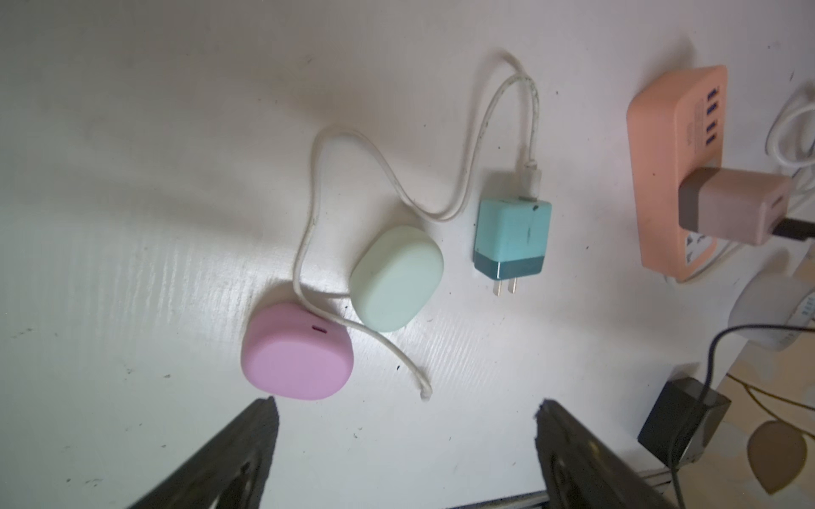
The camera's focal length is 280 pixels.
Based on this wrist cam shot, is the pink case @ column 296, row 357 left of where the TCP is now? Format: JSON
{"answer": true}
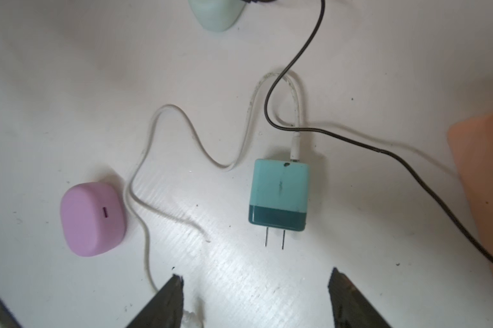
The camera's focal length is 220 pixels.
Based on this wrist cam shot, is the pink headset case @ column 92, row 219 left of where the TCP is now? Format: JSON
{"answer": true}
